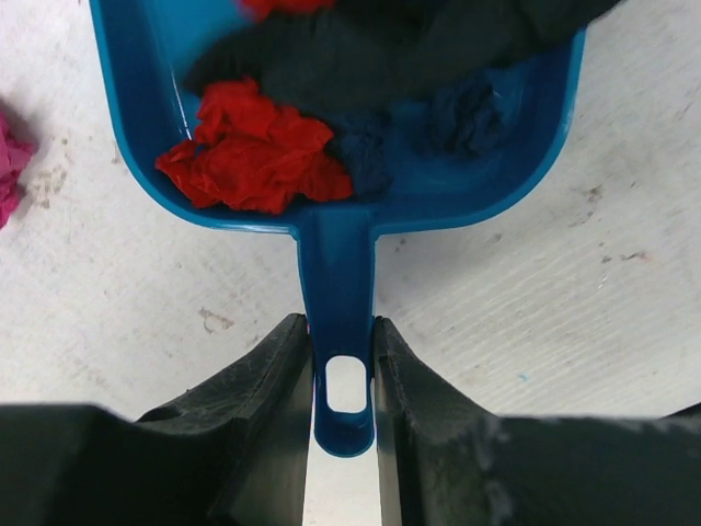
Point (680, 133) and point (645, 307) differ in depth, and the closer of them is point (680, 133).
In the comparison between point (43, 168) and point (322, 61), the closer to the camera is point (322, 61).
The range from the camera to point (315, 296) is 5.2 in.
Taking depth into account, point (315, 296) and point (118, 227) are 3.7 in apart.
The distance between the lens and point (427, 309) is 7.2 in.
